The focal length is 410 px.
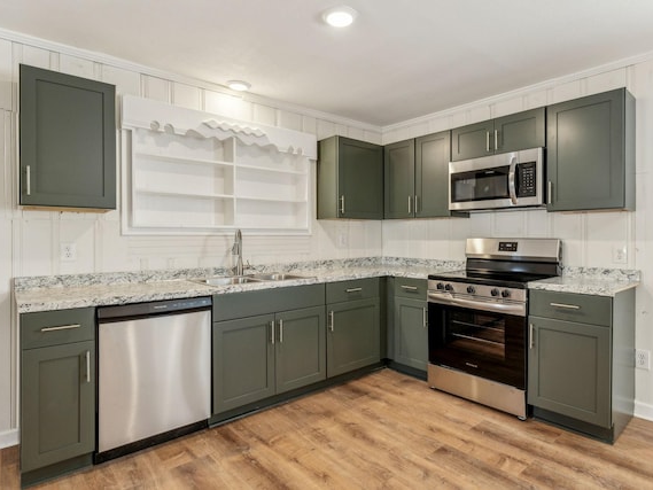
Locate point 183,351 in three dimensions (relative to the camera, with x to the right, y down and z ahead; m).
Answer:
(-0.87, 0.65, 2.49)

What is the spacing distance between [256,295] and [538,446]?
1.96 m

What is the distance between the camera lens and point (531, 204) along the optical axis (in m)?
2.91

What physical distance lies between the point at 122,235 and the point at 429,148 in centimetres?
261

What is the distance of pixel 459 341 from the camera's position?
3.08 meters

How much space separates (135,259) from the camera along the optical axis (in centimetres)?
286

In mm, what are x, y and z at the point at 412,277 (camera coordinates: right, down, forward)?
(729, 271, 3434)

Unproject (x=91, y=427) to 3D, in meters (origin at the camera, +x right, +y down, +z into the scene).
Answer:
(-1.24, 0.96, 2.17)

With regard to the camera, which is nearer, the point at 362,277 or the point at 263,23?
the point at 263,23

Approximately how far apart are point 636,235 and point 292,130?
2.78 metres

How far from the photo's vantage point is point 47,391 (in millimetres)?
2054

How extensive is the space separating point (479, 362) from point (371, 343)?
3.14 feet

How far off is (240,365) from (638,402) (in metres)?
2.69

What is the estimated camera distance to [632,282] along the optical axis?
268 cm

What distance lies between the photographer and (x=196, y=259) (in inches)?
125

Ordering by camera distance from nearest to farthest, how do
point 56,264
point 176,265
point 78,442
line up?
point 78,442, point 56,264, point 176,265

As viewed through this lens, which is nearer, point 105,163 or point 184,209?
point 105,163

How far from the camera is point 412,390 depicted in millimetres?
3240

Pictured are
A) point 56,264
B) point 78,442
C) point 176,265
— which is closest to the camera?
point 78,442

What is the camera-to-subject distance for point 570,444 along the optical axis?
7.81 ft

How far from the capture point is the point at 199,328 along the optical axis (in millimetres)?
2543

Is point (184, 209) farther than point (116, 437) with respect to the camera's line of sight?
Yes

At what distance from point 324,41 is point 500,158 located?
1583 mm
